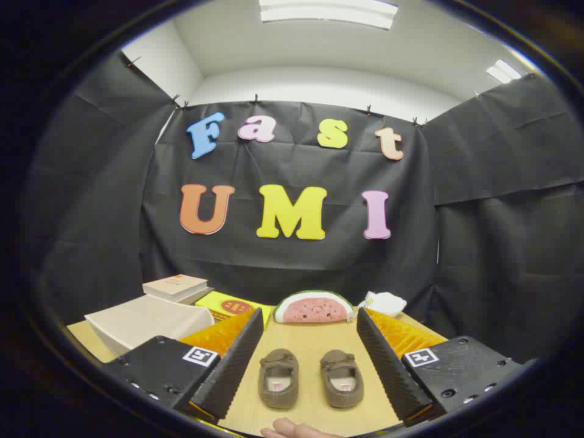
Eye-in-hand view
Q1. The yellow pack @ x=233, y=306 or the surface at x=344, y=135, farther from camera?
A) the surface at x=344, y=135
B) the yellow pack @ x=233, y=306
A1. A) the surface at x=344, y=135

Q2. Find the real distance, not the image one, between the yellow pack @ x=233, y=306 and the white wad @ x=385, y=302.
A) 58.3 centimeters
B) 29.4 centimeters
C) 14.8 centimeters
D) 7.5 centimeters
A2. A) 58.3 centimeters

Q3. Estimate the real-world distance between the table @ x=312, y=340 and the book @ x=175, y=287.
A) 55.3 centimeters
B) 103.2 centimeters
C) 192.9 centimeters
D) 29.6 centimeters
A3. A) 55.3 centimeters

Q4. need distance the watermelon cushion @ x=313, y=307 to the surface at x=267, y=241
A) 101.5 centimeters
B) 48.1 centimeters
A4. B) 48.1 centimeters

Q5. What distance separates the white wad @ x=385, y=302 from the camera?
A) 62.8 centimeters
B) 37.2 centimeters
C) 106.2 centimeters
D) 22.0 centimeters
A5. A) 62.8 centimeters

